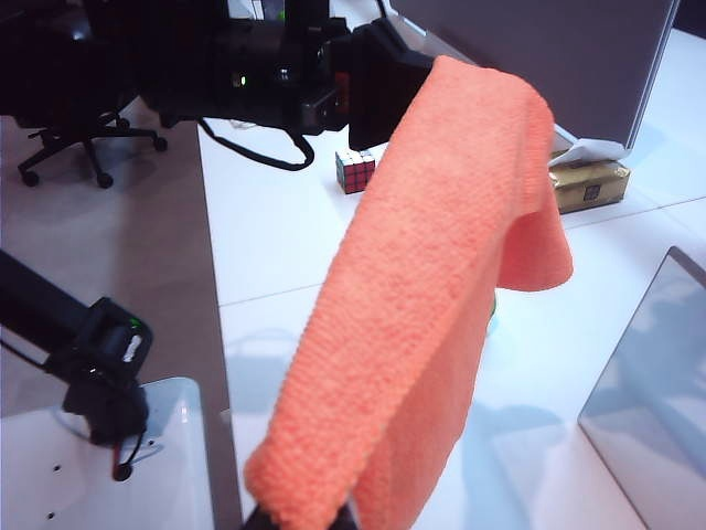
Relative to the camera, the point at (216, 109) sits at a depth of 28cm.
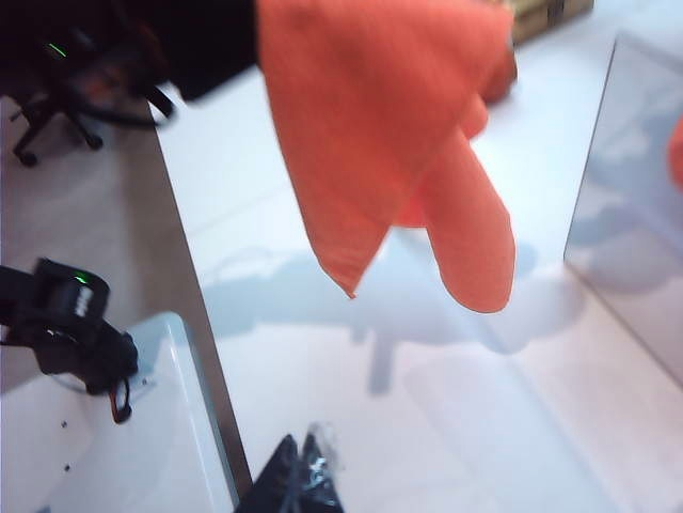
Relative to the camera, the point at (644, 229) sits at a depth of 34cm.
